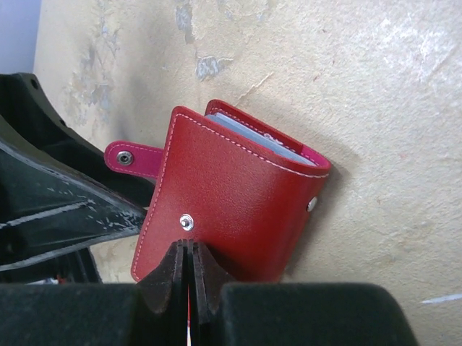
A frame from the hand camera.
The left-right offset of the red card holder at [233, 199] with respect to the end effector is 1.9 cm right.
